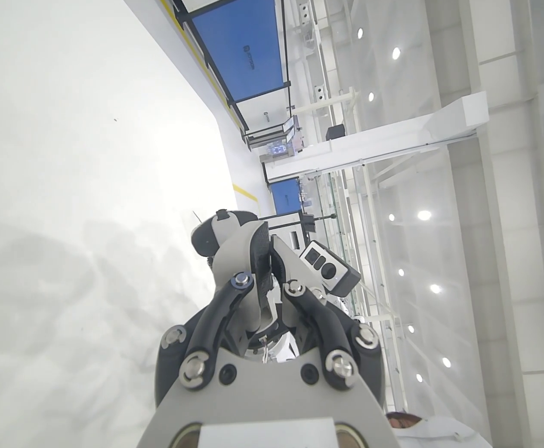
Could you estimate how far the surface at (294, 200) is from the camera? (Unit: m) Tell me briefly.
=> Along the camera's viewing axis, the surface at (294, 200) is 4.241 m out.
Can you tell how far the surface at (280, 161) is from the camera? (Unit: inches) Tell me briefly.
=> The estimated depth of the surface at (280, 161) from the camera is 141.3 in.
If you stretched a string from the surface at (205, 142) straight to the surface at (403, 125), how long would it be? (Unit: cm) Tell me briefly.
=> The distance of the surface at (205, 142) from the surface at (403, 125) is about 295.7 cm.
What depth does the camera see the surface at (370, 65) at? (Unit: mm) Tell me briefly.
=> In this image, the depth of the surface at (370, 65) is roughly 3507 mm.
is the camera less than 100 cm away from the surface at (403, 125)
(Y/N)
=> N
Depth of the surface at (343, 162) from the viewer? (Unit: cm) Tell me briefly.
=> The surface at (343, 162) lies at roughly 308.4 cm from the camera.
